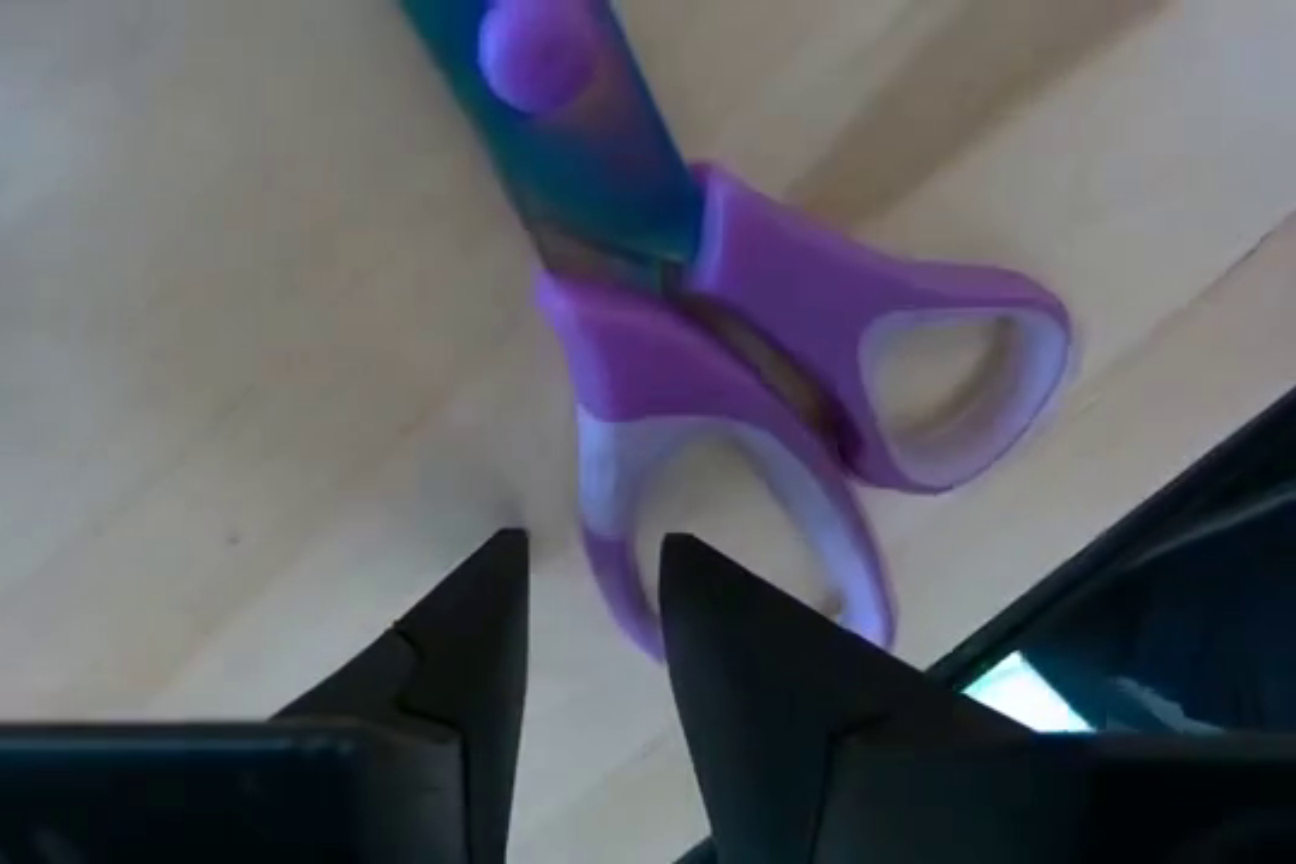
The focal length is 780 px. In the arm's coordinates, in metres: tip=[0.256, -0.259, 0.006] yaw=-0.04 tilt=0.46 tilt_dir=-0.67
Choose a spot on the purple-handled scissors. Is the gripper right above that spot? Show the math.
Purple-handled scissors: at (812, 301)
Going straight down, the gripper lands at: (599, 562)
Offset right in the picture ≈ 0.022 m
Offset up in the picture ≈ 0.040 m
Picture right, in the arm's axes = (cos(yaw), sin(yaw)) = (cos(-0.04), sin(-0.04)) = (0.999, -0.040)
Picture up, in the arm's axes = (-sin(yaw), cos(yaw)) = (0.040, 0.999)
Move = offset right × picture right + offset up × picture up = 0.022 × (0.999, -0.040) + 0.040 × (0.040, 0.999) = (0.024, 0.039) m
Goal = tip + move = (0.256, -0.259) + (0.024, 0.039) = (0.280, -0.220) m
Distance to move = √(0.024² + 0.039²) = 0.046 m
Lined up (within 0.02 m)? 0.046 ≥ 0.02, so no
